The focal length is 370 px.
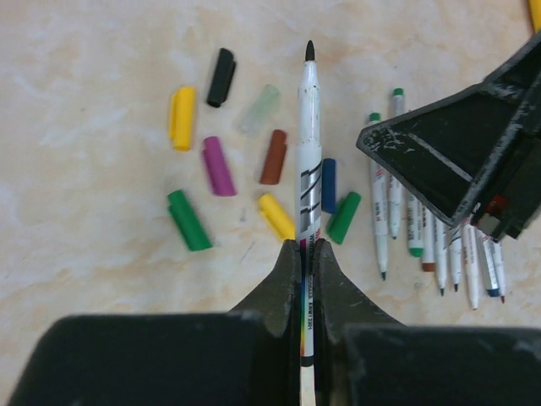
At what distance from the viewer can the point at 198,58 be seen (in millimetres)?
264

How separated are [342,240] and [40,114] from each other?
8.35 inches

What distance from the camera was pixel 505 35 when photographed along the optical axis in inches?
14.77

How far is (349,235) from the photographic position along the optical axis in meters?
0.277

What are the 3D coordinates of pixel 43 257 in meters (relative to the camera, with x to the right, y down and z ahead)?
(-0.127, 0.031, 0.218)

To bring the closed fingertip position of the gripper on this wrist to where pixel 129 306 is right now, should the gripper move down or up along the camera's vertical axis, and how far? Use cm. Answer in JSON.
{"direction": "down", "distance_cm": 4.2}

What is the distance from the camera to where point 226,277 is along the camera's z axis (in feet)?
0.805

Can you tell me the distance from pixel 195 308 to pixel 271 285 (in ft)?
0.507

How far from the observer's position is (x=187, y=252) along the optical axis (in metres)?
0.241

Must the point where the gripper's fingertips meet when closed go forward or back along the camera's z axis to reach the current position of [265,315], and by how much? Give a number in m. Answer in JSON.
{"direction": "back", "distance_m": 0.071}

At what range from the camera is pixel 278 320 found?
0.073m

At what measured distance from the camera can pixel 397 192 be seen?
0.946 ft

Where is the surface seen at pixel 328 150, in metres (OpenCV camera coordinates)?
(0.046, -0.041, 0.284)

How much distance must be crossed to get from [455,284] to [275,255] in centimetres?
16.1

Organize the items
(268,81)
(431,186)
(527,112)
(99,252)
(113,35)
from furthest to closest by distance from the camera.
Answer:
1. (268,81)
2. (113,35)
3. (99,252)
4. (431,186)
5. (527,112)

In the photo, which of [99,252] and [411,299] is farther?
[411,299]

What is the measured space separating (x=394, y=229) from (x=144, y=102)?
0.667ft

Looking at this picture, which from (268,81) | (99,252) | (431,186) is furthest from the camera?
(268,81)

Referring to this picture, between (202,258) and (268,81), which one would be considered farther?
(268,81)

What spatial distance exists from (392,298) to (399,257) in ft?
0.108

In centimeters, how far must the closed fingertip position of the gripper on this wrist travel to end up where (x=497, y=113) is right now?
10.4

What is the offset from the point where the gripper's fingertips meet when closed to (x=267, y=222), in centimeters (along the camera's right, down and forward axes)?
(-1.8, -0.6, 10.9)

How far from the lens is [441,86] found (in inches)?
13.09

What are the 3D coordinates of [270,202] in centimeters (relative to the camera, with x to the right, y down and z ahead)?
(0.1, 0.0, 25.3)

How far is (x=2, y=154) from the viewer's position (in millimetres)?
221

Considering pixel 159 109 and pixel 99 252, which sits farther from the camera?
pixel 159 109

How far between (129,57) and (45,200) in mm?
105
